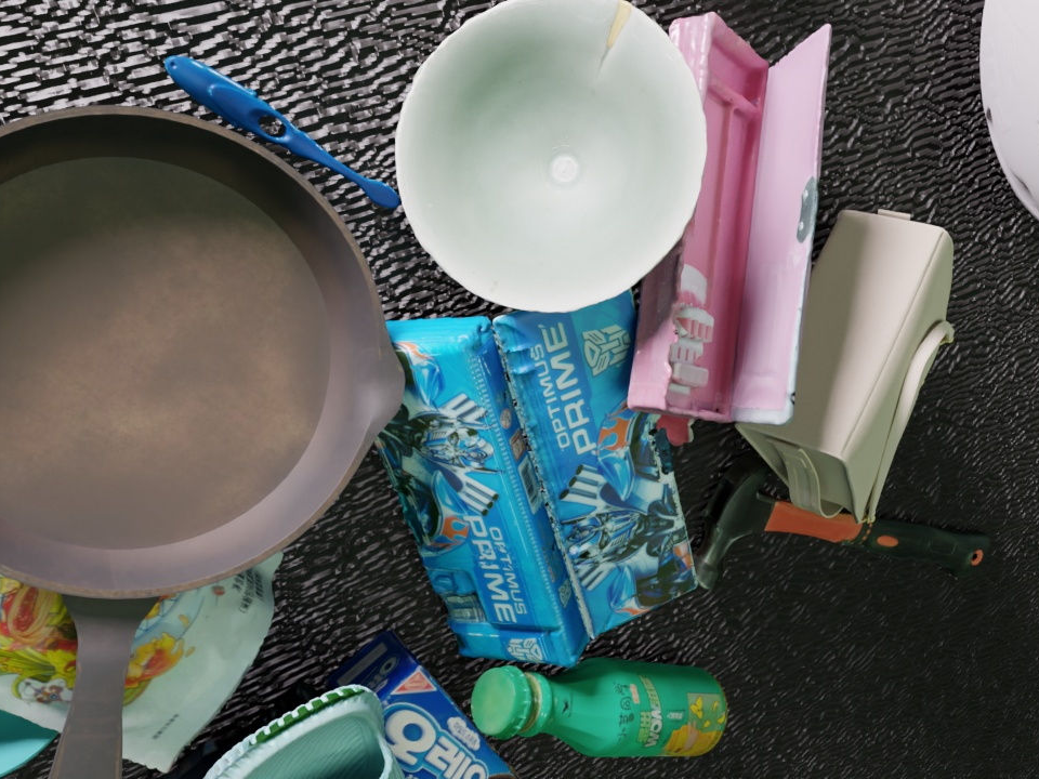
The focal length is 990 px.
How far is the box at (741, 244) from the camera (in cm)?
58.2
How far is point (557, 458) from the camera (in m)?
0.571
